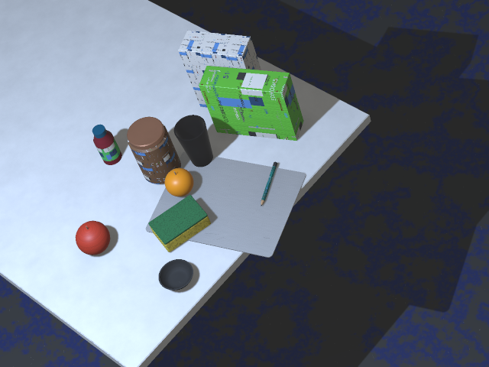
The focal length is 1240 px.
the jar - width (m) ... 0.1
the box @ [252, 102]_width (m) ... 0.2
the jar camera range (m) ... 2.7
